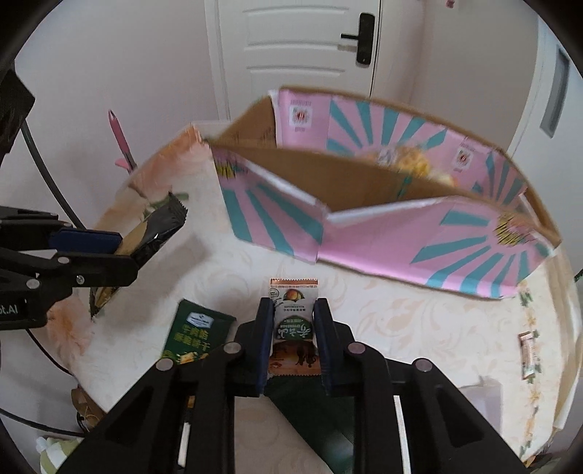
the dark green snack packet at pixel (197,335) depth estimate: 15 centimeters
the table at pixel (383,310) behind the spot at (257,383) (depth): 10 centimeters
the open pink cardboard box at pixel (383,233) ↔ the dark green snack packet at pixel (197,335) distance: 15 centimeters
